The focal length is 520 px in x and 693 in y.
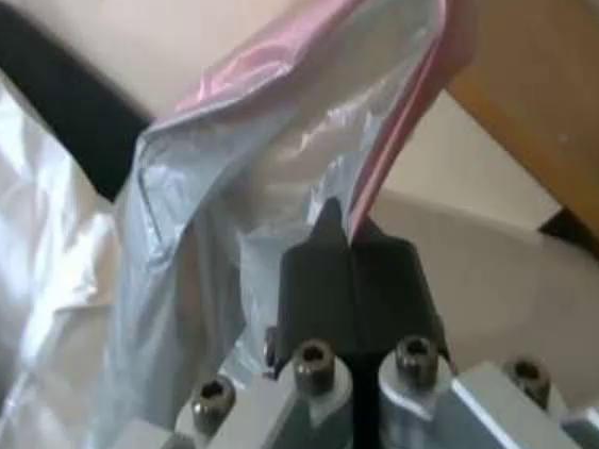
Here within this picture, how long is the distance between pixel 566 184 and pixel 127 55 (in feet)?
1.998

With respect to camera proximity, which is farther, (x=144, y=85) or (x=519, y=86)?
(x=144, y=85)

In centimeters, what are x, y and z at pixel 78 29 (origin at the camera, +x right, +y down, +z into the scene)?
(-31.6, -21.0, 72.5)

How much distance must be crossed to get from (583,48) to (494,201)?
21.7 centimetres

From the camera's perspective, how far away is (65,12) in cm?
71.4

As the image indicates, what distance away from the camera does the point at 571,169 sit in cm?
31.7

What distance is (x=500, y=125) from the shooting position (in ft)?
0.993

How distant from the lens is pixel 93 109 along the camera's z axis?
0.743 m

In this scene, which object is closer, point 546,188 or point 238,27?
point 546,188

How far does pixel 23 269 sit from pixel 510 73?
1.937ft

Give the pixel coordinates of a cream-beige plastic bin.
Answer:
(537, 304)

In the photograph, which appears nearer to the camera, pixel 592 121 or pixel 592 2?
pixel 592 121

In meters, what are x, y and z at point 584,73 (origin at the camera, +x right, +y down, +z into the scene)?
(0.239, -0.095, 0.423)

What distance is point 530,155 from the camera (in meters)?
0.311

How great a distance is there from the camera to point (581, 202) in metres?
0.322

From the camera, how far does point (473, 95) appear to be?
0.294 m

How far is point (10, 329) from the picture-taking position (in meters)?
0.652

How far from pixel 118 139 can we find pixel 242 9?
0.788ft
